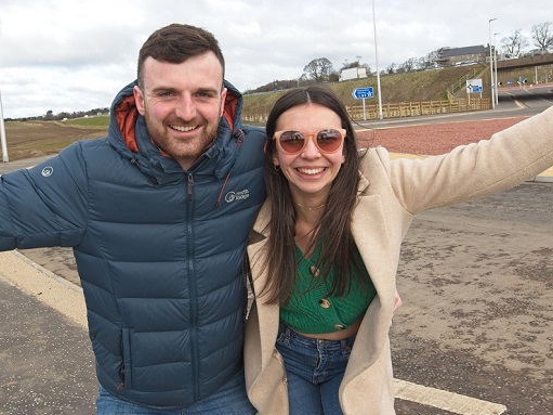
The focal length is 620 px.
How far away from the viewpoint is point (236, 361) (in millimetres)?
2489

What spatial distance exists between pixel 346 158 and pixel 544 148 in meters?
0.67

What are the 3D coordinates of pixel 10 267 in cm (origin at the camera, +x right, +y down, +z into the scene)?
(-362, 81, 802)

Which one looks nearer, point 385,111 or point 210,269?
point 210,269

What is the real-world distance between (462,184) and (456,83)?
256 ft

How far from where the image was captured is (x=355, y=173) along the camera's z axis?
229cm

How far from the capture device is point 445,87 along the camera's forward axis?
77617 millimetres

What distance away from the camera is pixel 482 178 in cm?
230

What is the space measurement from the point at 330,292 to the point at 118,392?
0.89 metres

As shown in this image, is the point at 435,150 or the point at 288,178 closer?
the point at 288,178

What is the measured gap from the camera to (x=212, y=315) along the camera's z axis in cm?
234

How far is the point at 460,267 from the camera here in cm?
704

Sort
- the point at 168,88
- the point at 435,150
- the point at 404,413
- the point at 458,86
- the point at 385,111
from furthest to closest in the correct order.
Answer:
the point at 458,86, the point at 385,111, the point at 435,150, the point at 404,413, the point at 168,88

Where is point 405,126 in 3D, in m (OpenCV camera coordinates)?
(7.08, -4.61, 35.89)

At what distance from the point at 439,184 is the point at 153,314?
1138mm

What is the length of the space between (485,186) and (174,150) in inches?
43.5

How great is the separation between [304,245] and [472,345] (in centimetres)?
294

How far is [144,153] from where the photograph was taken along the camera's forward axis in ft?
7.12

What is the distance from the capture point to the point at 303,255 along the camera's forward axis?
7.69ft

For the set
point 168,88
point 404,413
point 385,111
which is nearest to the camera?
point 168,88

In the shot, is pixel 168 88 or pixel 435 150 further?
pixel 435 150

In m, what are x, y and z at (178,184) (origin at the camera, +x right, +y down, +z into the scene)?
(-0.36, -0.08, 2.22)

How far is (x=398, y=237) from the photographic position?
7.56ft
